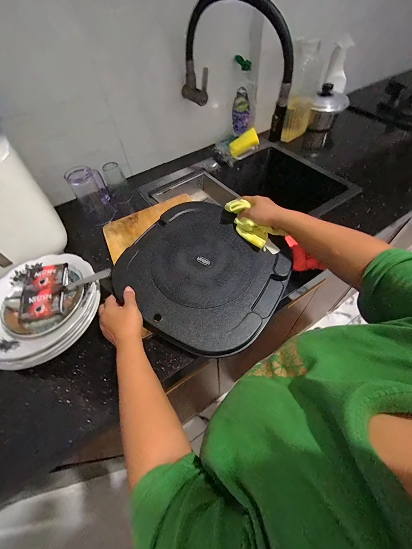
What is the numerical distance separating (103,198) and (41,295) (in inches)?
14.04

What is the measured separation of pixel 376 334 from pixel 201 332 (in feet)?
0.826

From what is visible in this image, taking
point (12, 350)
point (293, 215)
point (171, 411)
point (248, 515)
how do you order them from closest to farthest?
1. point (248, 515)
2. point (171, 411)
3. point (12, 350)
4. point (293, 215)

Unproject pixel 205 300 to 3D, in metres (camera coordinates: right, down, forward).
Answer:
(0.000, 0.050, 0.439)

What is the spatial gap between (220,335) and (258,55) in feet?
2.726

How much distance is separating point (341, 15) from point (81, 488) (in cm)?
168.3

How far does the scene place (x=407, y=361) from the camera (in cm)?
21.2

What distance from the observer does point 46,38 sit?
0.499 metres

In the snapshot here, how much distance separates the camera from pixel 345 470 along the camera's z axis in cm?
16.3

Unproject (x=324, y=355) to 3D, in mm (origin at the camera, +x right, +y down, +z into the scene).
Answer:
(142, 97, 273)

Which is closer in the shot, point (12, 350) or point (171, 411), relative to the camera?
point (171, 411)

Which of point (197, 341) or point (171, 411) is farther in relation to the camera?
point (197, 341)

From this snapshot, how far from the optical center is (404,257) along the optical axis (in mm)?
330

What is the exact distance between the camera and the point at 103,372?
403 mm

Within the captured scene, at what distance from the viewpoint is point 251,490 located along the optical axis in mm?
190

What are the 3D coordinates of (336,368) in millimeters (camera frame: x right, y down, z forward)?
(140, 102, 245)

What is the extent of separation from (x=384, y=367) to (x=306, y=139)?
37.89 inches

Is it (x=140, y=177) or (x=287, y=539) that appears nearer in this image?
(x=287, y=539)

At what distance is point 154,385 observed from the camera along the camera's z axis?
33.9cm

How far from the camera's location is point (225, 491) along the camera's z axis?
0.656 feet

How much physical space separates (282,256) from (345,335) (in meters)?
0.232

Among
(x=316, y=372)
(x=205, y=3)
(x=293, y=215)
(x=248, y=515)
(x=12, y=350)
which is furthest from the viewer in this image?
(x=205, y=3)

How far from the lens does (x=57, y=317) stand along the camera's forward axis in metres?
0.405
